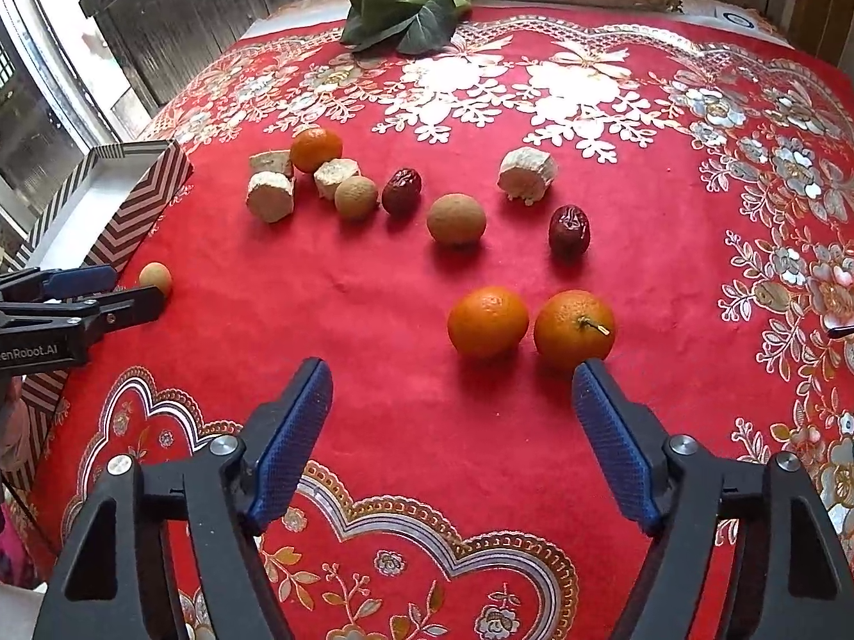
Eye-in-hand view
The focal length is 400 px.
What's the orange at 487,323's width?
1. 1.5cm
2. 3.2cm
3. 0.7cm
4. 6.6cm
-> 2. 3.2cm
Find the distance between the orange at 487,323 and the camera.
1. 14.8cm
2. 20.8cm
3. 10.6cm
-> 1. 14.8cm
